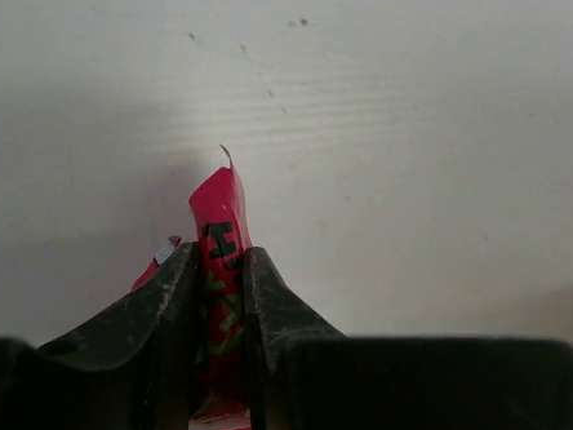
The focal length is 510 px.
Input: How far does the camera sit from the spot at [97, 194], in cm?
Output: 16.9 centimeters or so.
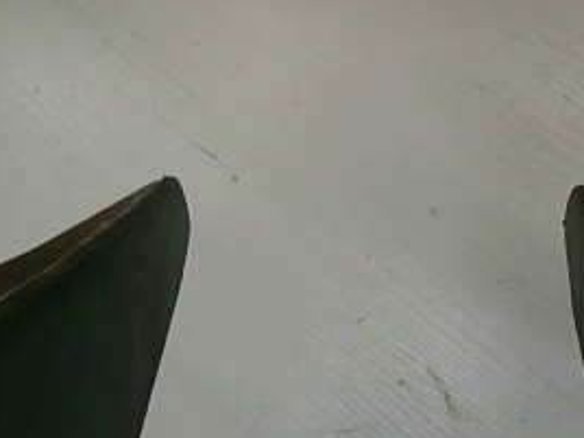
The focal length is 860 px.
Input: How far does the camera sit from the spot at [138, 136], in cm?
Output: 32.5 centimeters or so.
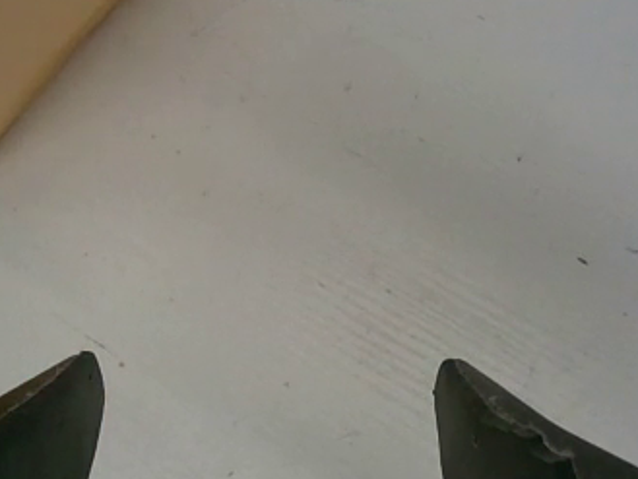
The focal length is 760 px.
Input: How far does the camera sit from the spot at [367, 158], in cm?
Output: 34.1 centimeters or so.
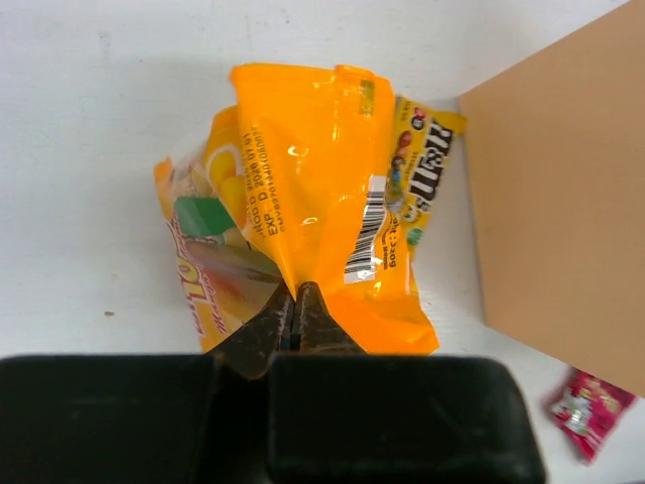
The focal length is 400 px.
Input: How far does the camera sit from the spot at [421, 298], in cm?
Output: 35.1 centimeters or so.
